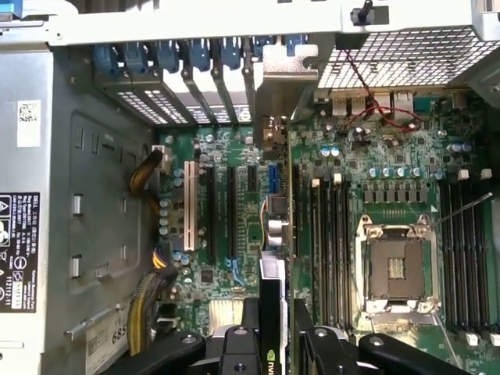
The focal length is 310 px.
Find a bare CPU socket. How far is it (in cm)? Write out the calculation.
Location: (398, 266)
Edge pixels: (396, 241), (396, 299)
Size in the image = 299 - 241 = 58 px
Real size ~ 5.5 cm
Depth = focal length * real size / size in the image = 310 * 5.5 / 58 = 29.4 cm
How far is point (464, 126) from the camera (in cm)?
29.8
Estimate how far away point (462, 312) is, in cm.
28.3
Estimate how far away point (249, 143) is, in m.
0.310
